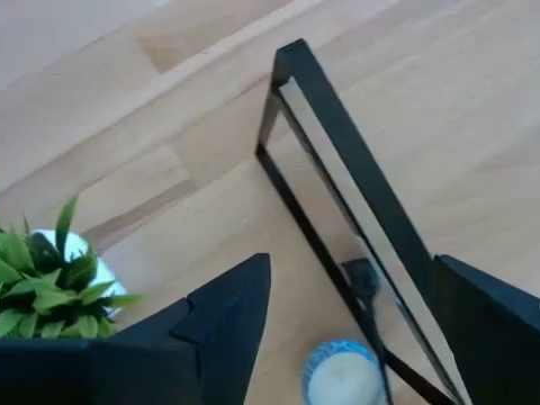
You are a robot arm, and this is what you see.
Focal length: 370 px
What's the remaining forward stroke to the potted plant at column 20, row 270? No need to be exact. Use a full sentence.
Along where the gripper points, the separation between its tips and the potted plant at column 20, row 270 is 5 centimeters.
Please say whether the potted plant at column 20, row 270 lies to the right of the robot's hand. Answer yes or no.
no
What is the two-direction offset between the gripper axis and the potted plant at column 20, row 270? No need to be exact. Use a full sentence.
To center the potted plant at column 20, row 270 on the tool axis, the gripper moves 15 centimeters left and 3 centimeters down.
